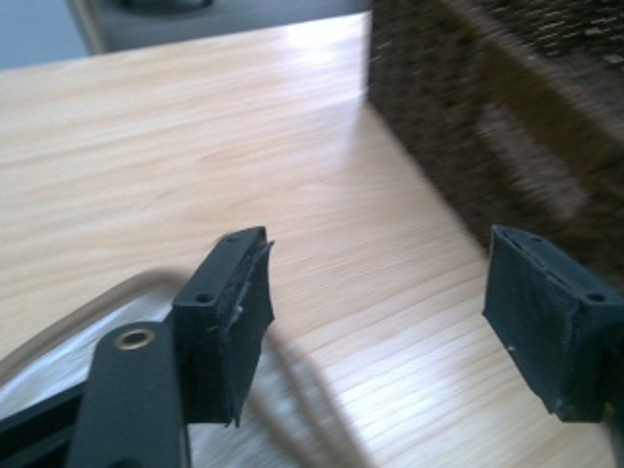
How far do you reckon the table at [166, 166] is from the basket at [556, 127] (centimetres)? Around 25.2 centimeters.
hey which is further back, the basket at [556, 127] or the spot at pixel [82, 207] The spot at pixel [82, 207].
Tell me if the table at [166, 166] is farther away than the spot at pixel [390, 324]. Yes.
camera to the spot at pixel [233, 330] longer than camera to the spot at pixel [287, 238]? No.
